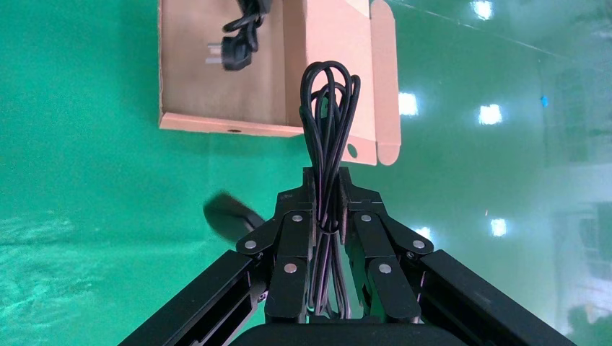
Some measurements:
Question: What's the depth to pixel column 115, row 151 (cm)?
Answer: The camera is 34.0 cm from pixel column 115, row 151.

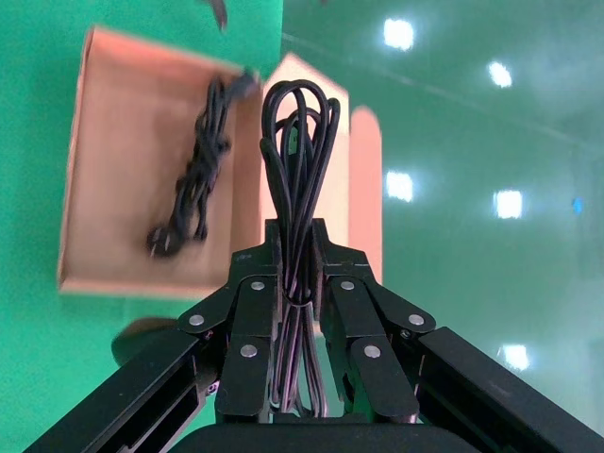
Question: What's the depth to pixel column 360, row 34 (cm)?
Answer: The camera is 132.7 cm from pixel column 360, row 34.

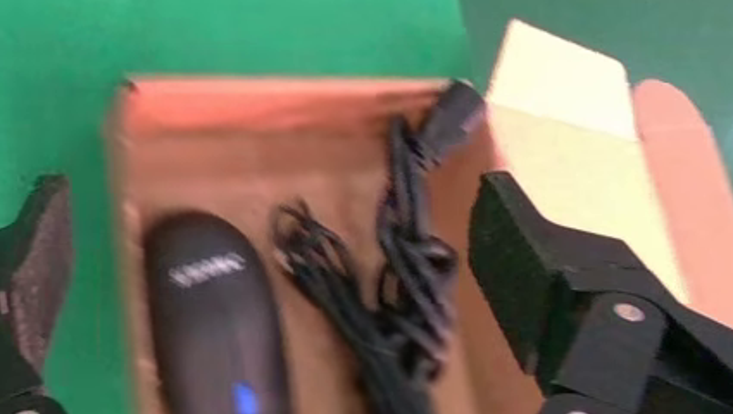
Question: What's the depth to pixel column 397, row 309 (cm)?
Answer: The camera is 34.7 cm from pixel column 397, row 309.

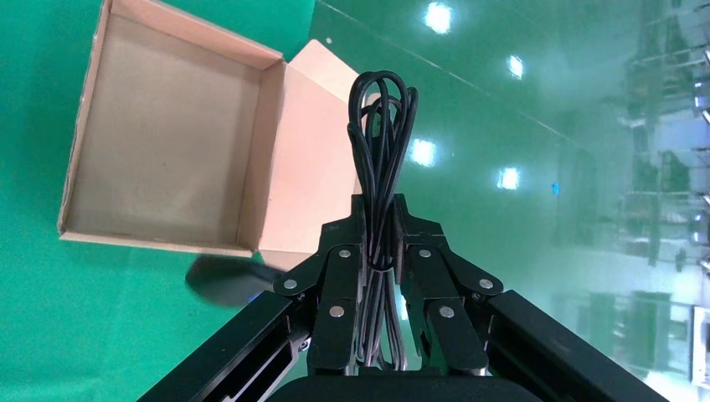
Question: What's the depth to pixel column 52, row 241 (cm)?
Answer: The camera is 33.0 cm from pixel column 52, row 241.

